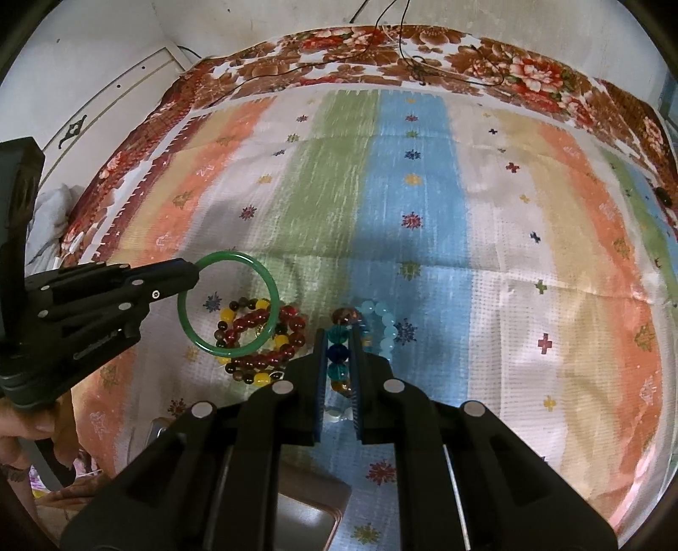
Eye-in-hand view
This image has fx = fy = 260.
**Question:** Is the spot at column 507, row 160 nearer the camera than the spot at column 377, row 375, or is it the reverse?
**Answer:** The spot at column 377, row 375.

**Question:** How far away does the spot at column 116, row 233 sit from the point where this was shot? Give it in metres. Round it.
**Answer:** 0.34m.

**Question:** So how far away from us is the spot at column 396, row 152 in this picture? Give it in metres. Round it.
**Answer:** 0.32m.

